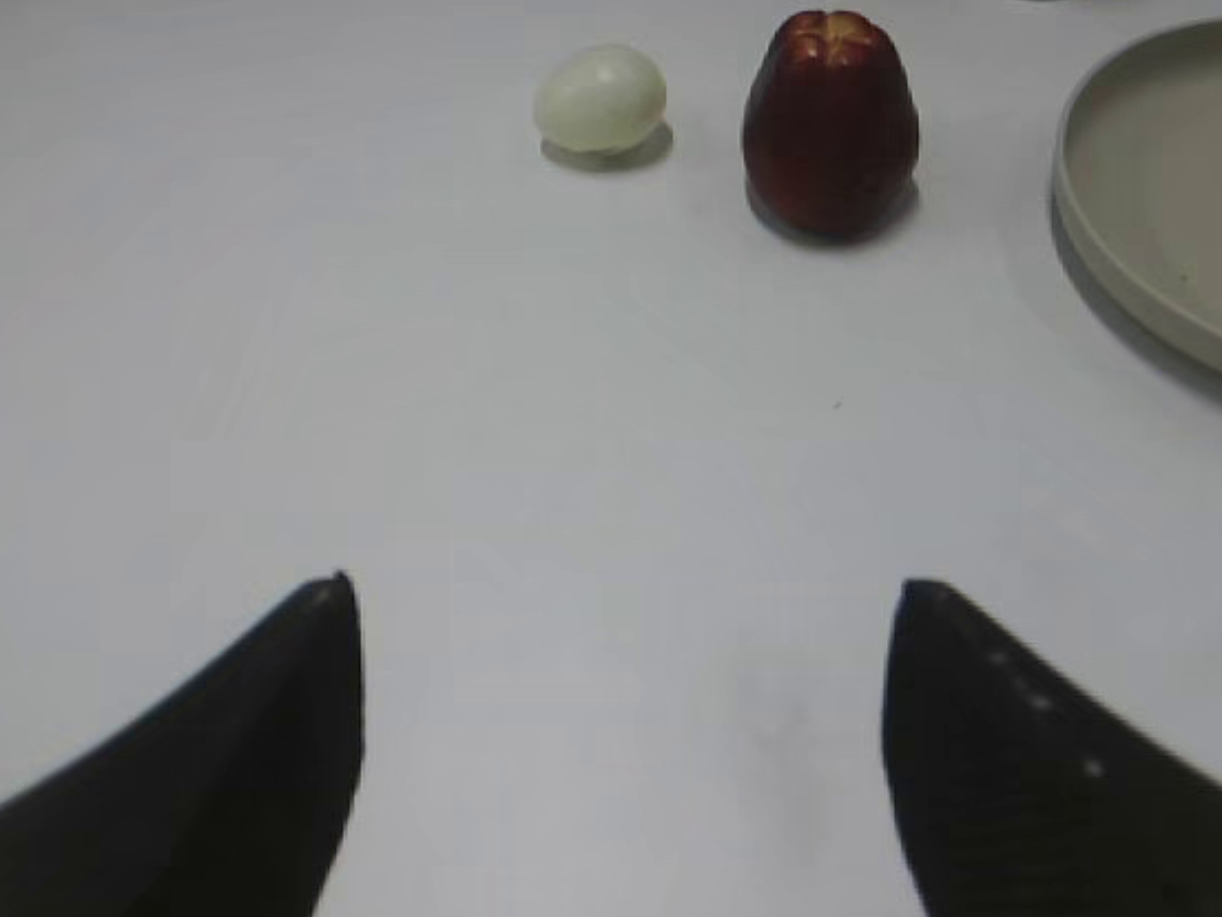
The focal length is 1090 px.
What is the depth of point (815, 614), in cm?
31.4
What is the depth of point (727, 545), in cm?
33.0
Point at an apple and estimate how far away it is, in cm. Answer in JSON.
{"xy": [829, 118], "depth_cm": 38.2}
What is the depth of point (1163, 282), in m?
0.388
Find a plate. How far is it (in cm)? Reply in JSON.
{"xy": [1178, 162], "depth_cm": 42.8}
